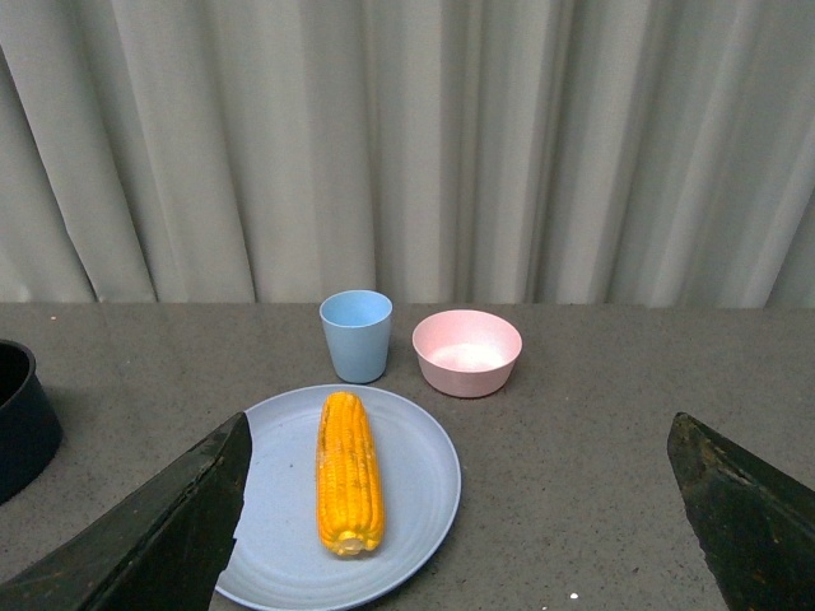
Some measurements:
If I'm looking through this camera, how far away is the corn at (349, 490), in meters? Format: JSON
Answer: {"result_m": 0.37}
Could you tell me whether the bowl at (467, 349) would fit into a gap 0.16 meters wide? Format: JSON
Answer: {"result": true}
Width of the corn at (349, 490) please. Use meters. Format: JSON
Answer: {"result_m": 0.05}
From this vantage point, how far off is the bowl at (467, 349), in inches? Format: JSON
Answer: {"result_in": 24}
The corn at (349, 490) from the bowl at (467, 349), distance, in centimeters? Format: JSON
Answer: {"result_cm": 28}
